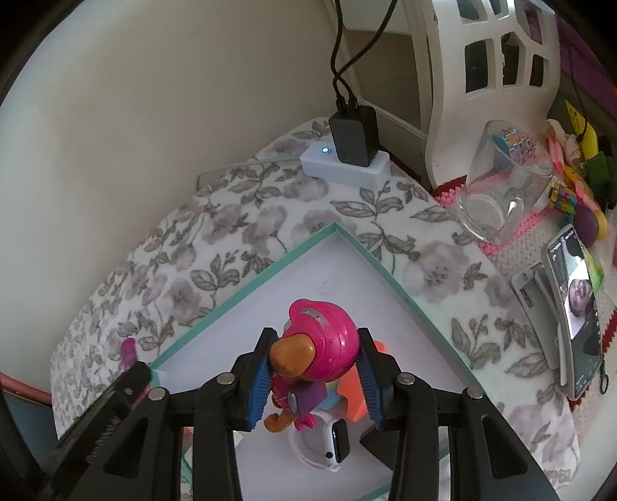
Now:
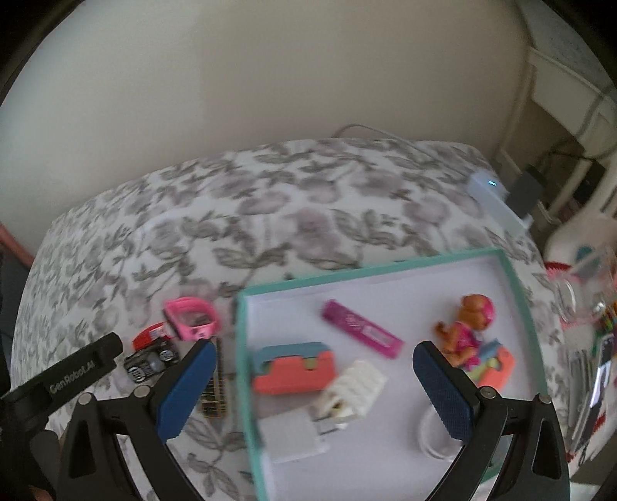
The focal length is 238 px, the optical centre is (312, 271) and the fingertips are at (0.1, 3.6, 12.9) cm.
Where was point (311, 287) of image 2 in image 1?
[187, 344]
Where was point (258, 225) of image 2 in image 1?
[152, 311]
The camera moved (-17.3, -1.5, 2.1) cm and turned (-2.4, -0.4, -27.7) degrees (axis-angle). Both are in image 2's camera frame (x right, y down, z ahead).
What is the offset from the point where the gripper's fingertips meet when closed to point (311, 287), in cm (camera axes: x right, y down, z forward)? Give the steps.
Match in image 1: (187, 344)
Lens distortion: too large to triangulate
Estimated depth ≈ 22.6 cm
Right of the camera = (x − centre x) × depth / focal length = (311 − 312) × 22.6 / 238 = -0.1 cm
Down from the camera = (y − centre y) × depth / focal length = (287 − 271) × 22.6 / 238 = 1.5 cm
Offset = (right, down, depth) − fingertips = (-0.1, 1.5, 22.6) − (0.1, 3.6, 12.9) = (-0.2, -2.1, 9.7) cm
Between the fingers? no
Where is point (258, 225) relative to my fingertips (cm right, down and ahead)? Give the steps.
Match in image 1: (152, 311)
Lens distortion: too large to triangulate
Estimated depth ≈ 28.2 cm
Right of the camera ≈ -6.6 cm
Down from the camera ≈ -5.7 cm
Offset = (right, down, depth) − fingertips = (-6.6, -5.7, 28.2) − (0.1, 3.6, 12.9) = (-6.7, -9.3, 15.3) cm
Between the fingers? no
